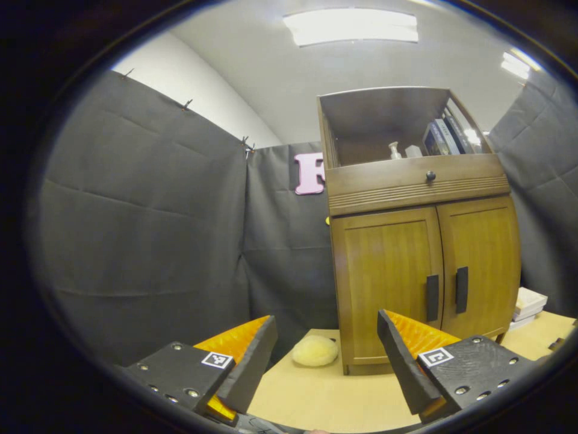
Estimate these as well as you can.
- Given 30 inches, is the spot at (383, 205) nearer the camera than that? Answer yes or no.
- Yes.
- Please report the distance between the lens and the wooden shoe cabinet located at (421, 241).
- About 13.0 inches.
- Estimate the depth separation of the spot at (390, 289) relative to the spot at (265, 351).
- About 9.7 inches.
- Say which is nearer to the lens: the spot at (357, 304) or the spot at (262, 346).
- The spot at (262, 346).
